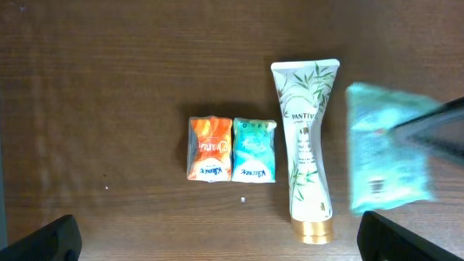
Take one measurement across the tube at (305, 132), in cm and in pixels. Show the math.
Actual size ≈ 20.8 cm
Opposite edges: (305, 62), (305, 242)
Apparent size = 242 − 62 = 180 px
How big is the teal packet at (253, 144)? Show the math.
Actual size ≈ 7.2 cm
Opposite edges: (253, 182), (254, 120)
Apparent size = √((254 − 253)² + (182 − 120)²) = 62 px
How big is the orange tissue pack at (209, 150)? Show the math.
Actual size ≈ 7.5 cm
Opposite edges: (209, 181), (210, 117)
Apparent size = √((210 − 209)² + (181 − 117)²) = 64 px
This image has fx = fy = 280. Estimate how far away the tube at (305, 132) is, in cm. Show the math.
Distance from the camera = focal length × actual size ÷ apparent size = 280 × 20.8 ÷ 180 = 32.4 cm
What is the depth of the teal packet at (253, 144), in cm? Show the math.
Distance from the camera = focal length × actual size ÷ apparent size = 280 × 7.2 ÷ 62 = 32.5 cm
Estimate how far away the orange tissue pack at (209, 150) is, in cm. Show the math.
Distance from the camera = focal length × actual size ÷ apparent size = 280 × 7.5 ÷ 64 = 32.8 cm
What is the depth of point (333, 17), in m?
0.354
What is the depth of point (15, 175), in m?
0.350
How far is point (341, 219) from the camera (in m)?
0.367
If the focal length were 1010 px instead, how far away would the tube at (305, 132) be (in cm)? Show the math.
Distance from the camera = focal length × actual size ÷ apparent size = 1010 × 20.8 ÷ 180 = 116.7 cm
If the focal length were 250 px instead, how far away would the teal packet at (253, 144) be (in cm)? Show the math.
Distance from the camera = focal length × actual size ÷ apparent size = 250 × 7.2 ÷ 62 = 29.0 cm
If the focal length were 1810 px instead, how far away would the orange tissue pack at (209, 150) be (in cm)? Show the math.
Distance from the camera = focal length × actual size ÷ apparent size = 1810 × 7.5 ÷ 64 = 212.1 cm
